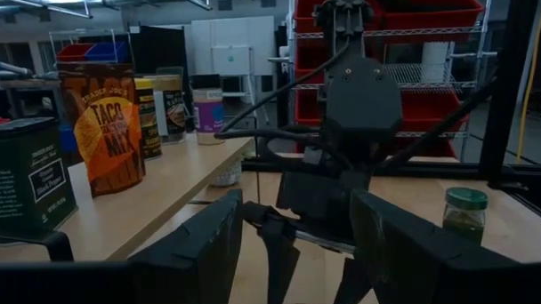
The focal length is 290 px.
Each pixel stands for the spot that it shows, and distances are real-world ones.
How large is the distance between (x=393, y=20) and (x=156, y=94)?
1826mm

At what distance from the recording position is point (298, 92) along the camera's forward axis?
206.1 cm

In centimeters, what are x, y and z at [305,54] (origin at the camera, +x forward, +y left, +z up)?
(206.3, -25.2, 69.7)

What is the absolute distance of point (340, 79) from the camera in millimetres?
233

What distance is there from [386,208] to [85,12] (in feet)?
19.960

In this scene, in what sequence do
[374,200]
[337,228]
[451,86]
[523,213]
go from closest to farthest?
[374,200] → [337,228] → [523,213] → [451,86]

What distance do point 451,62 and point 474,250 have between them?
263.3 cm

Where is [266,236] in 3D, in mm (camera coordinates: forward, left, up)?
(273, 4, -80)

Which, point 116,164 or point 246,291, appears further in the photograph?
point 246,291

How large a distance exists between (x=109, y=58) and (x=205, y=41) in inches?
63.12

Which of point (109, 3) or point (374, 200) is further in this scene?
point (109, 3)

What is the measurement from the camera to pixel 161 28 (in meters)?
4.661

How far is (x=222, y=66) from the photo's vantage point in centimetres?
507.6

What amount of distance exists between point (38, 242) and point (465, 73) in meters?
2.769

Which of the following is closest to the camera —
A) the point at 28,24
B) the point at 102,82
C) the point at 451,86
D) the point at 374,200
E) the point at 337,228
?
the point at 374,200

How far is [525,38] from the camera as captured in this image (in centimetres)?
55.0

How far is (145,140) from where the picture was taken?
37.8 centimetres

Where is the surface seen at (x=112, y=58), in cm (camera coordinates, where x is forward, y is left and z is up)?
(476.0, 262.0, 155.8)

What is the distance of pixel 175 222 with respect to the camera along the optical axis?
0.511 metres

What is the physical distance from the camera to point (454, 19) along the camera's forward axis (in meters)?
1.731

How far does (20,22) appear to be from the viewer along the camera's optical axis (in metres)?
4.646

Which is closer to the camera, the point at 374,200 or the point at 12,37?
the point at 374,200

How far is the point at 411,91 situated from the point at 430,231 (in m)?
2.169
